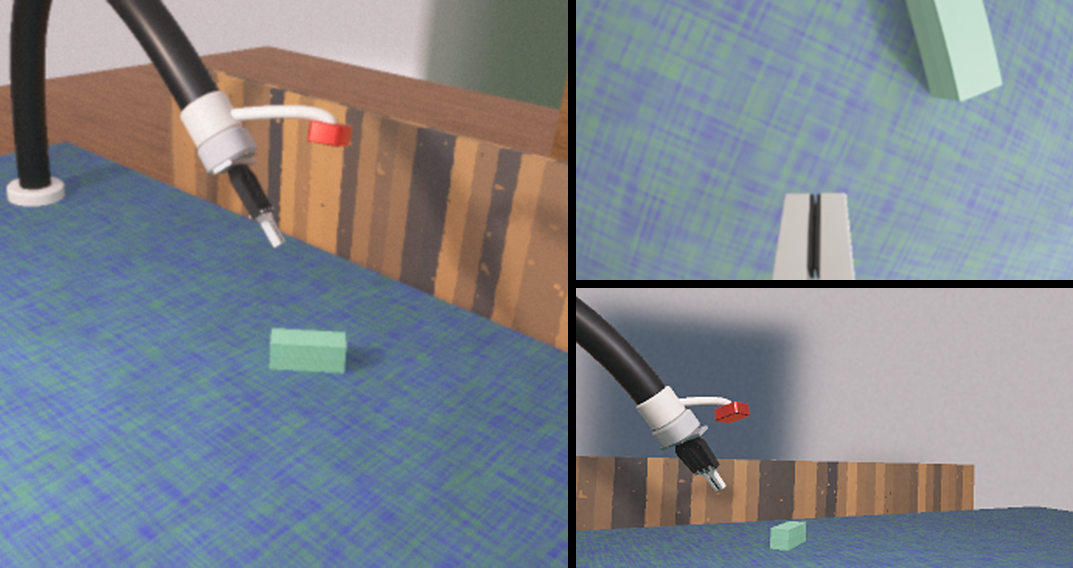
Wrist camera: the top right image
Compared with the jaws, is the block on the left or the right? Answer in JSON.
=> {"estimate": "right"}
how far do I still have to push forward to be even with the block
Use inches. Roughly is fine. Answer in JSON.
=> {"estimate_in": 4}
